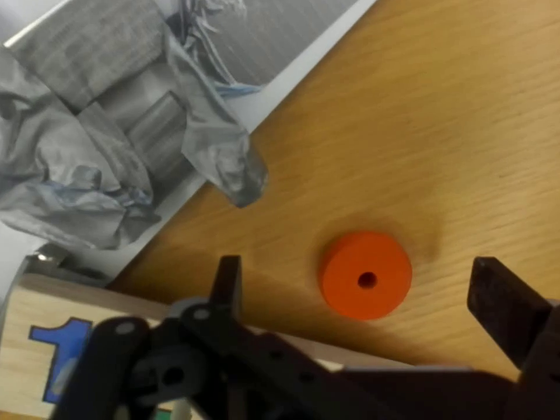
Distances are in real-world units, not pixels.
straight-line distance pixel (482, 282) to pixel (529, 109) = 67 mm.
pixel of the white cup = Not visible.
orange block in view = Yes.
wooden number strip visible = Yes.
